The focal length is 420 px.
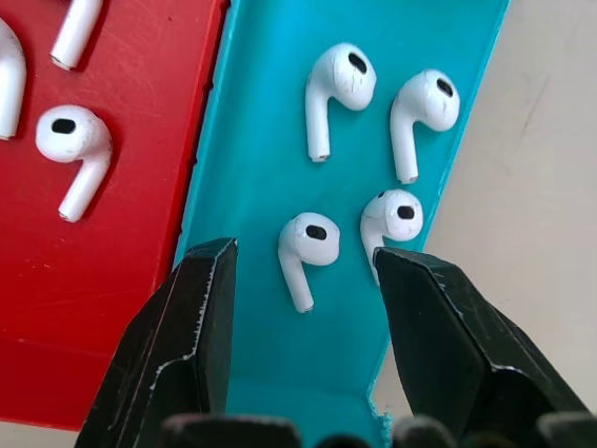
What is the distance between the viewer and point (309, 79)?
4.47 inches

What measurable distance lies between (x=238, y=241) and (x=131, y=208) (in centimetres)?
3.2

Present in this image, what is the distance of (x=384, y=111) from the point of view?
12.2cm

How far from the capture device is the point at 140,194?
11.5cm

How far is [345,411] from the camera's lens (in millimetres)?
133

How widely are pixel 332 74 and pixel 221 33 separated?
0.031 meters

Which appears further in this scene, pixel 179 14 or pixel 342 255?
pixel 342 255

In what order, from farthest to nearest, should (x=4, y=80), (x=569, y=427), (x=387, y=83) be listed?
(x=387, y=83), (x=4, y=80), (x=569, y=427)

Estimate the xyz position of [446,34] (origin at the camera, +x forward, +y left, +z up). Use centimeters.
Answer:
(11.9, -4.2, 5.3)

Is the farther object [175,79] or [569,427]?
[175,79]

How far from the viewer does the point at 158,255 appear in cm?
12.0

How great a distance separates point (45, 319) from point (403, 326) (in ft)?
0.342

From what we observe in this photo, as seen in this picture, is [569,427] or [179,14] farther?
[179,14]

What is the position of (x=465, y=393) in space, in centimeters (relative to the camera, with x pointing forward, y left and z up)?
(6.6, -2.6, -2.7)

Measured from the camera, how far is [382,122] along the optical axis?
4.84 inches

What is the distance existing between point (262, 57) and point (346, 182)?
0.043 metres

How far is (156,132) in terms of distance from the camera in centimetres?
11.2

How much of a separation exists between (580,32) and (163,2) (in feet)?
0.391

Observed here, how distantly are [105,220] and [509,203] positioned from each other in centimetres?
12.4

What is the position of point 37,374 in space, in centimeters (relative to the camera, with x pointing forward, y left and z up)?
(11.3, 7.4, -4.3)

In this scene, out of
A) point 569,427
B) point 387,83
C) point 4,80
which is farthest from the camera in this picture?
point 387,83

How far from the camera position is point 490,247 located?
13.9 centimetres

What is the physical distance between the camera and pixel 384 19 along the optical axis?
116mm
